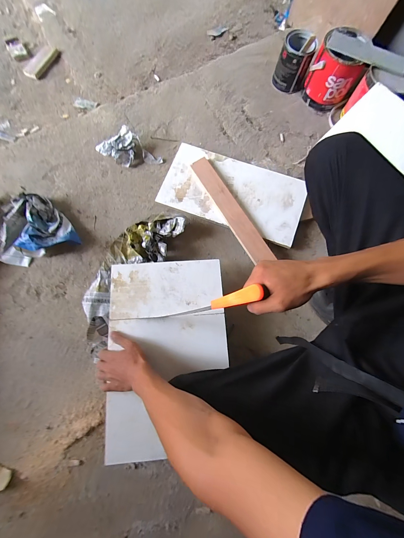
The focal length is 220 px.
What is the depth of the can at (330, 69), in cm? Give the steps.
Endpoints: (356, 29), (316, 111)
Physical span: about 30.5 cm
Span in the image = sqrt((356 - 316)^2 + (111 - 29)^2) = 91 px
Distance from the camera = focal length * physical span / span in the image = 220 * 30.5 / 91 = 73.7 cm
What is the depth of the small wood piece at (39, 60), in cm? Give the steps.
Endpoints: (54, 47), (28, 77)
Physical span: about 15.1 cm
Span in the image = sqrt((54 - 28)^2 + (77 - 47)^2) = 40 px
Distance from the camera = focal length * physical span / span in the image = 220 * 15.1 / 40 = 83.0 cm
